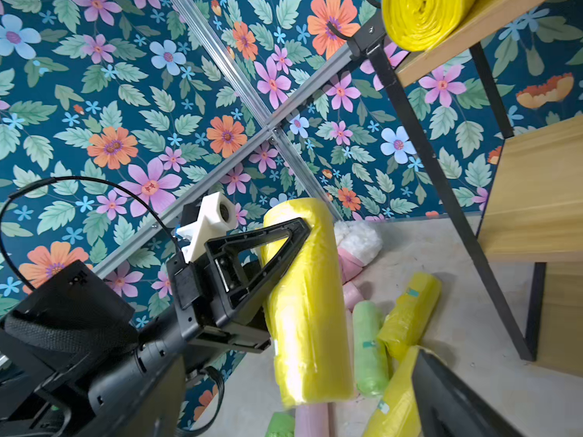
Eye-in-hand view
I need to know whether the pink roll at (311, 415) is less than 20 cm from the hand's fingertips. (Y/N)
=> N
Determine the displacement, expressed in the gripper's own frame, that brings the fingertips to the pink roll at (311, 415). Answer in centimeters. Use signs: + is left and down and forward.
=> [-2.7, 32.1, 15.9]
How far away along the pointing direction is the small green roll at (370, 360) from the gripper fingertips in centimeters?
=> 19.6
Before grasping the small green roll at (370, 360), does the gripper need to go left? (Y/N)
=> N
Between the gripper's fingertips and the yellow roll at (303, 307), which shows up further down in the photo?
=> the gripper's fingertips
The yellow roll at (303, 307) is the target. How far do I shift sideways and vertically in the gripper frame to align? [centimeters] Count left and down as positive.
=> [-0.7, 3.4]
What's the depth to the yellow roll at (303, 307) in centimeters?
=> 16.8
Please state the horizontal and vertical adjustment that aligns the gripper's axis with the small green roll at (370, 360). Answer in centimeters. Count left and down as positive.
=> [-11.5, 25.7]
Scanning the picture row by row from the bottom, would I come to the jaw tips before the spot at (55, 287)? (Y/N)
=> Y
